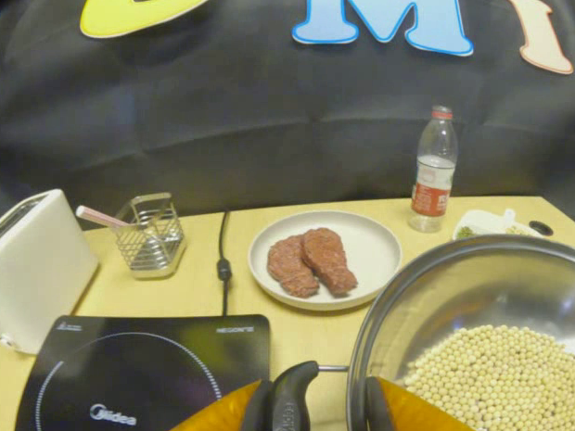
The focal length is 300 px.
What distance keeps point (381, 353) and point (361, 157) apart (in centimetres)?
47.8

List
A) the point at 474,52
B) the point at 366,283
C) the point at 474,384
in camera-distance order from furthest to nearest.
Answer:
the point at 474,52 → the point at 366,283 → the point at 474,384

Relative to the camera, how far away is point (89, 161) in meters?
0.517

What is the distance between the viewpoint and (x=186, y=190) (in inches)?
22.97

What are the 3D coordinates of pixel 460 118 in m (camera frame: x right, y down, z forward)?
(0.346, -0.243, 0.506)

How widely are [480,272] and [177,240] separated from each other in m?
0.436

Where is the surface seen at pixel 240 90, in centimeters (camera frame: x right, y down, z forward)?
(-8.9, -26.3, 49.7)

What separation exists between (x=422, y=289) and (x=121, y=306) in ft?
1.312

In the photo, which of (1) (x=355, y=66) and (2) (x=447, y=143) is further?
(1) (x=355, y=66)

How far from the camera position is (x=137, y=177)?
55.5 cm

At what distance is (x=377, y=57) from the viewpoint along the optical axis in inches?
18.35

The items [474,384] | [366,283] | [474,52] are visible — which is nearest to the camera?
[474,384]

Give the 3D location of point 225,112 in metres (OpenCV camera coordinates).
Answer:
(-0.116, -0.220, 0.516)

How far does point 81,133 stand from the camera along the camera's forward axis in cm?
48.3

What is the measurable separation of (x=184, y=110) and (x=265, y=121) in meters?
0.157

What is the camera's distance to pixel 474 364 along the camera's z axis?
165mm

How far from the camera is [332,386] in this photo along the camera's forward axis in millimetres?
238

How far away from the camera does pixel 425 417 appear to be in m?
0.080

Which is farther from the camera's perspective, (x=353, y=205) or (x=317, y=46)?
(x=353, y=205)

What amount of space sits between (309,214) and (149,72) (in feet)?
1.419

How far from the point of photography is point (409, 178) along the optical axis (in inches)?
23.18

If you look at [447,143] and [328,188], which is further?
[328,188]

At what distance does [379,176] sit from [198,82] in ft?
1.361
